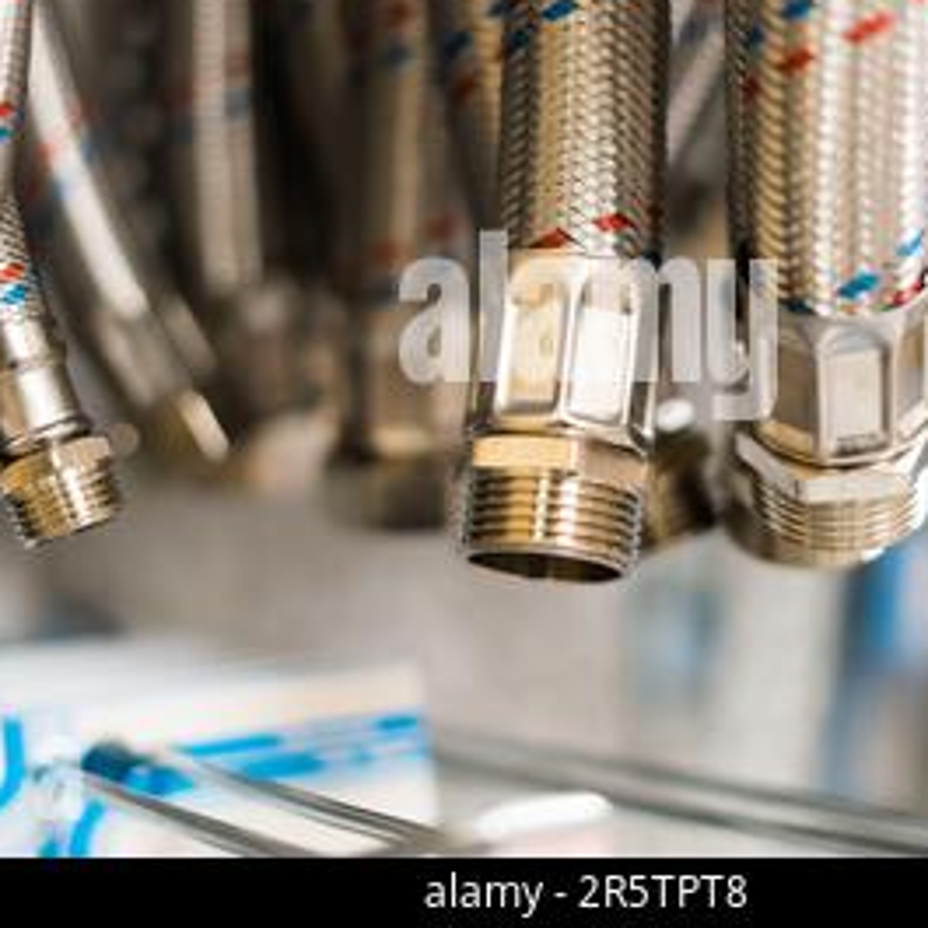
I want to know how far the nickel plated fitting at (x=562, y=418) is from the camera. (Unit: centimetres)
48.3
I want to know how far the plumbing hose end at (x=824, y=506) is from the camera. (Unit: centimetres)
49.7
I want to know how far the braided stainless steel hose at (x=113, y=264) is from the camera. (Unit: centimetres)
60.7
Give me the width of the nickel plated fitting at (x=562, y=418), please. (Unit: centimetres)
2.9
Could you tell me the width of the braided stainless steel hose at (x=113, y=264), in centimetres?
1.9
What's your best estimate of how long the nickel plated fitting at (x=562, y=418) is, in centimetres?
5.1
